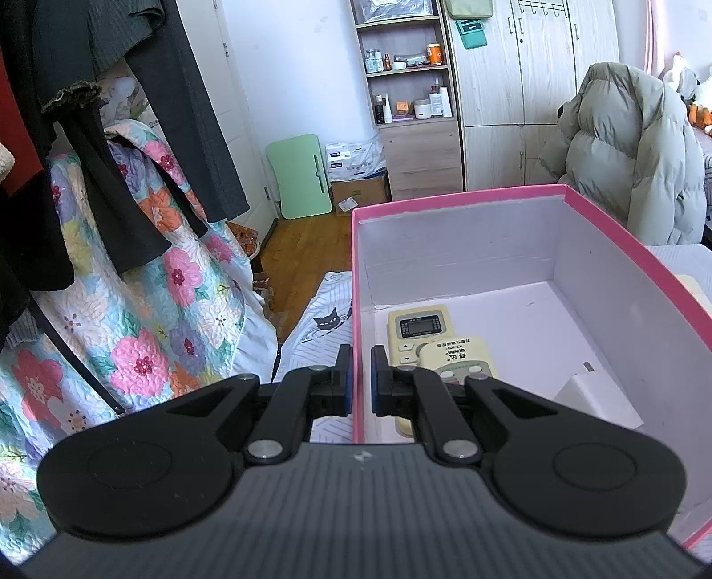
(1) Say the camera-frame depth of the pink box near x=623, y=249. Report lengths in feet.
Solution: Approx. 0.6 ft.
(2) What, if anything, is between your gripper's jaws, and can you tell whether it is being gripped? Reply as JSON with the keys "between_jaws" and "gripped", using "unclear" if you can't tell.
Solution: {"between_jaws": "side wall of the open white box with pink edges", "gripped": "unclear"}
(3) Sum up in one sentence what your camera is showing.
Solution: My black two-fingered gripper is at the side of an open white box with pink edges that has remote controls inside, in a lived-in room with hanging clothes, shelves and cupboards.
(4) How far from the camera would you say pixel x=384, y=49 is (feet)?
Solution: Approx. 5.6 ft.
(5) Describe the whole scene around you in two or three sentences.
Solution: In front of my gripper is an open white box with pink edges, holding pale remote controls and a white object. On the left, dark clothes hang in front of a colourful floral quilt, and on the right a puffy grey jacket is draped over something. Behind are a wooden floor, a green panel leaning by the wall, a shelf unit full of small bottles and jars, and pale cupboards.
